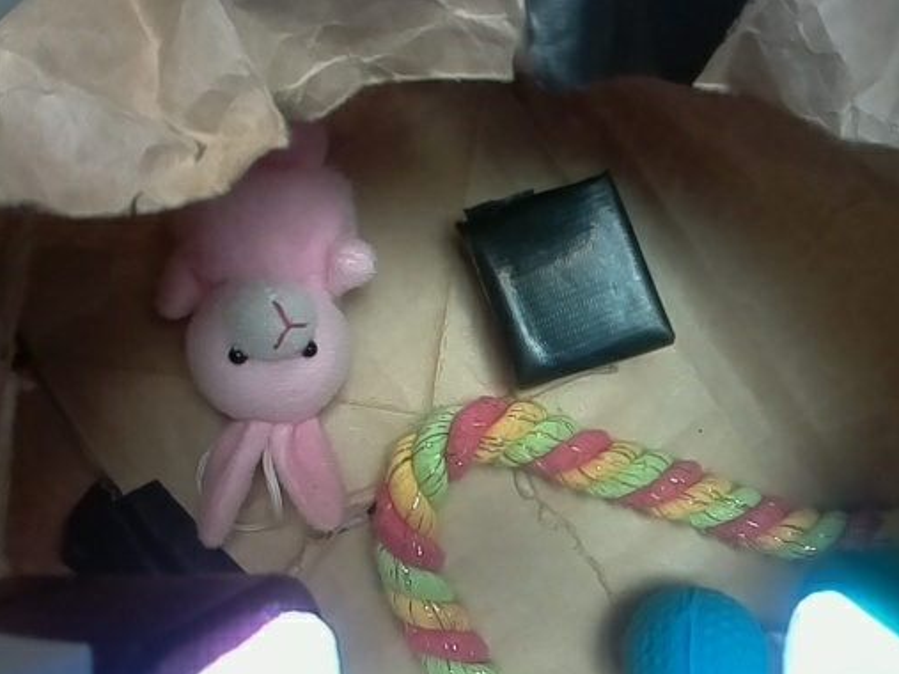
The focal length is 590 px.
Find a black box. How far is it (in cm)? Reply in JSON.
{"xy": [566, 275], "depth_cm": 15.1}
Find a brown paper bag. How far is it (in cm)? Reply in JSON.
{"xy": [846, 325], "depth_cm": 15.9}
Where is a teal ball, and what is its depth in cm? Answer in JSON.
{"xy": [701, 662], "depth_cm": 15.3}
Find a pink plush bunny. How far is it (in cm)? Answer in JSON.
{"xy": [270, 344], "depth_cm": 12.6}
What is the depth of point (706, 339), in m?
0.182
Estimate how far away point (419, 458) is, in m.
0.149
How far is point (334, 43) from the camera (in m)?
0.073
